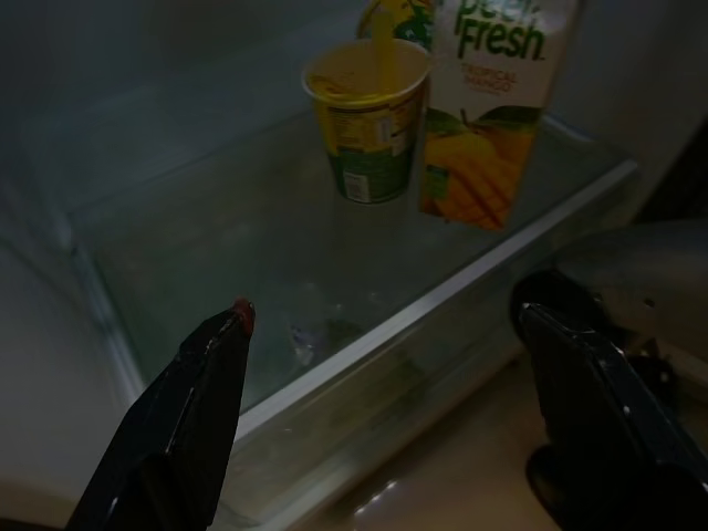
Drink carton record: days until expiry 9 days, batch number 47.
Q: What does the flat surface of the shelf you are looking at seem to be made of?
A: It seems to be made of clear glass or a similar see-through material.
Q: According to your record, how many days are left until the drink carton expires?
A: The drink carton has 9 days left until it expires.
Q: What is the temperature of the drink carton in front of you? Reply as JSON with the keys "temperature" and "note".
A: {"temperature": null, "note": "I can't tell the carton's temperature from a photo."}
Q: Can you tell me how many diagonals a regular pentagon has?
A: A regular pentagon has five diagonals.
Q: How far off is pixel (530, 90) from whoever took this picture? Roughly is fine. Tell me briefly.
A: Its depth is about 237 mm.
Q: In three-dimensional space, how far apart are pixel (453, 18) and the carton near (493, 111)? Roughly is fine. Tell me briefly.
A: 54 mm or so.
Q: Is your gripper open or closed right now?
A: It is open.
